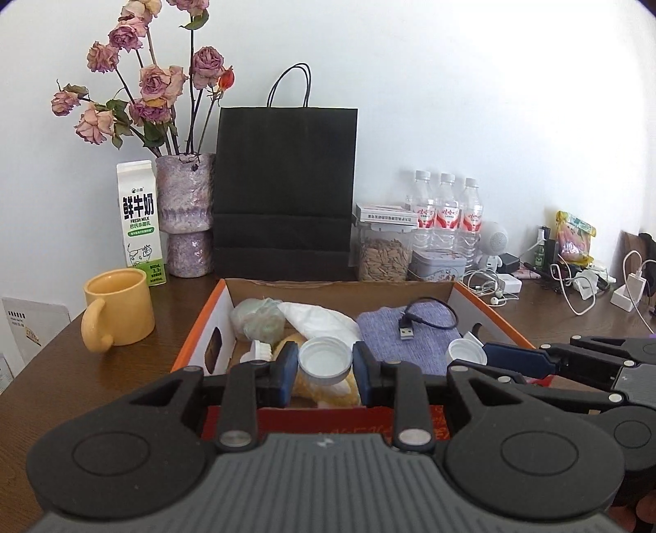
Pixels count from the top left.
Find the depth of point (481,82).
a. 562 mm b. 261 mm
a.
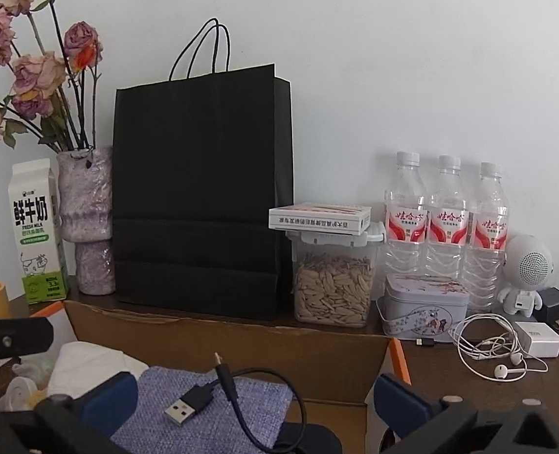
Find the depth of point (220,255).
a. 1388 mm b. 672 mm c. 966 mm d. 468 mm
d.
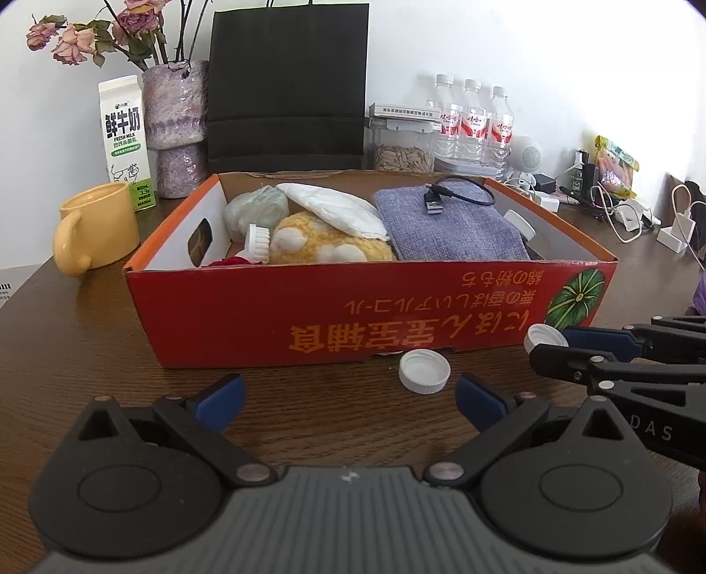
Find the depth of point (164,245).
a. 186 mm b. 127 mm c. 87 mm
a.
